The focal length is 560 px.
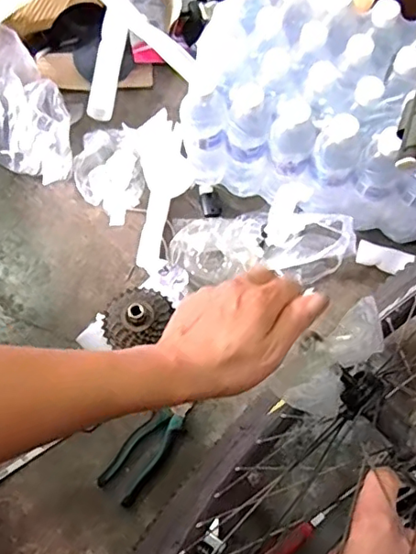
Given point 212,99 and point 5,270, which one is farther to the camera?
point 5,270

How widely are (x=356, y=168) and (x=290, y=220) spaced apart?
0.14 meters

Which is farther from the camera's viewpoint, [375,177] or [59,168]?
[59,168]

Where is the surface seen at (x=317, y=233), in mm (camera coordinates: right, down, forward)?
(167, -65, 861)

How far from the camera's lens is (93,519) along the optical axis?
0.72m

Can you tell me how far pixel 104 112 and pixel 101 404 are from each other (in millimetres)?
683

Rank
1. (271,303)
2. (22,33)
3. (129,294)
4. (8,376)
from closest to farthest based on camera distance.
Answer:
(8,376), (271,303), (129,294), (22,33)

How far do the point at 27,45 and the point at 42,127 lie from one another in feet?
0.72

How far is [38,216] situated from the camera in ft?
2.91

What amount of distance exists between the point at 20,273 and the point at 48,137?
8.27 inches

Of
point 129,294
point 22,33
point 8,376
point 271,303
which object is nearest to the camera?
point 8,376

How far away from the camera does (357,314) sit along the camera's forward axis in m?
0.46

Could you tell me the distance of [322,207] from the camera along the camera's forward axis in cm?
86.2

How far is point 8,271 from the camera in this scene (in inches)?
33.81

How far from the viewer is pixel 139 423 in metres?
0.75

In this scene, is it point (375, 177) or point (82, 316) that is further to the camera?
point (82, 316)

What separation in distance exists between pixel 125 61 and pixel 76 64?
87 mm

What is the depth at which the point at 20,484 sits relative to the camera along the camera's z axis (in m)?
0.73

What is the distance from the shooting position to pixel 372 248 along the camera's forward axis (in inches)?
33.73

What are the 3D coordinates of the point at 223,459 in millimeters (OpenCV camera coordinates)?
(19, 226, 680)

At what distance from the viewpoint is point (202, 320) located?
420 millimetres

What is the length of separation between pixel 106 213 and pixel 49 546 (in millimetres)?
481

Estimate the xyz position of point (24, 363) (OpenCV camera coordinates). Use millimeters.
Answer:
(-112, 53, 338)
